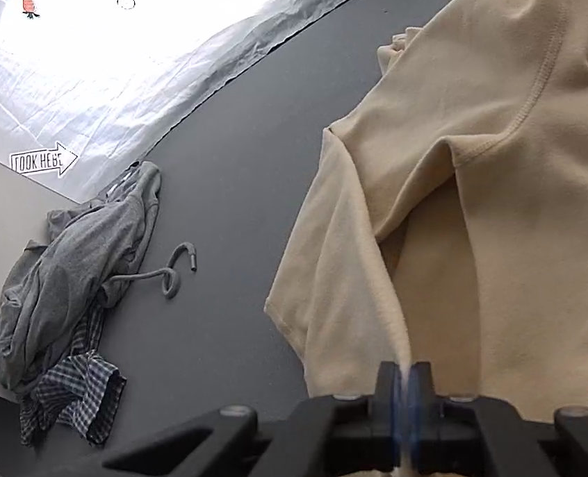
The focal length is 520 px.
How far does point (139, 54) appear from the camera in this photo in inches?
29.06

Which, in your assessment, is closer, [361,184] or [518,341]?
[518,341]

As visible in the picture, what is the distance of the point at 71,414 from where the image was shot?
1.897 feet

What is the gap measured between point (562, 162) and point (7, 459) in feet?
3.059

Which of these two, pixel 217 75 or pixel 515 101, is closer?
pixel 515 101

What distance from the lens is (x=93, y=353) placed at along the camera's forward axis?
560 millimetres

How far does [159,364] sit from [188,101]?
0.456 meters

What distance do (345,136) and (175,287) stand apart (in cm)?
26.0

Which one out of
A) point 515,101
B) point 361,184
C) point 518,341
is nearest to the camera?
point 518,341

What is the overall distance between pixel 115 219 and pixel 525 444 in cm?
62.9

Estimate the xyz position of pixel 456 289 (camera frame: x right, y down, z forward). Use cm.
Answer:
(7.3, 2.4, 22.6)

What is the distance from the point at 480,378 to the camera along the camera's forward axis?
199mm

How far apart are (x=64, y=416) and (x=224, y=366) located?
1.180 feet

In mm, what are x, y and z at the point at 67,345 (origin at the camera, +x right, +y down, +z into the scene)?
(-306, 136, 632)

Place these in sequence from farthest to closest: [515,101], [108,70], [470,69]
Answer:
[108,70]
[470,69]
[515,101]

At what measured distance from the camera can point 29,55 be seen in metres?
0.767

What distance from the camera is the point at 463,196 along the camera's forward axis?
0.219 metres

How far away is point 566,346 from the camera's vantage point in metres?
0.172

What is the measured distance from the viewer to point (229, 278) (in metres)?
0.433

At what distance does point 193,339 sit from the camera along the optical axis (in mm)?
436

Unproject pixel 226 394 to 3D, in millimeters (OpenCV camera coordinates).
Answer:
(-52, 111, 361)

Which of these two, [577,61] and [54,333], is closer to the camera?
[577,61]

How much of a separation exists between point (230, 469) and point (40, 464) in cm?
76.9
